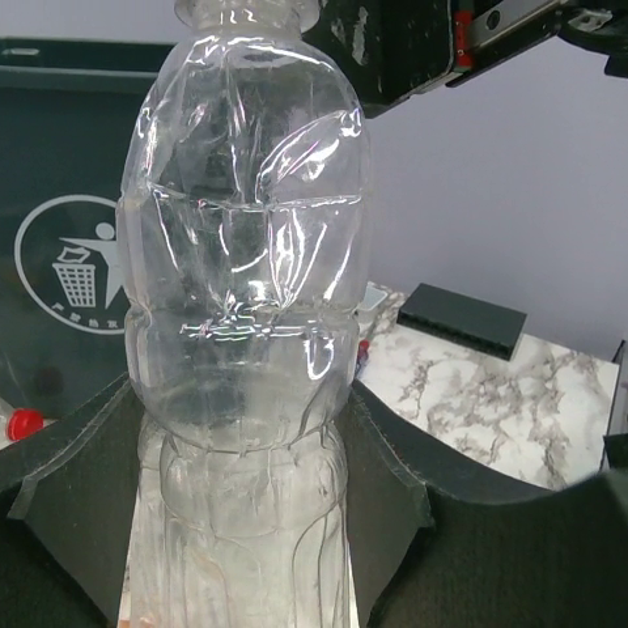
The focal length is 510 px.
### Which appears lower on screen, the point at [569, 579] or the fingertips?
the point at [569, 579]

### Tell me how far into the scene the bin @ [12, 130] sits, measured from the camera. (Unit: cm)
35.8 cm

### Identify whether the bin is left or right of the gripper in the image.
left

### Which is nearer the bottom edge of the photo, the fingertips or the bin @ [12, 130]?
the fingertips

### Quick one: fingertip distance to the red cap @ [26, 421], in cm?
40.6 cm

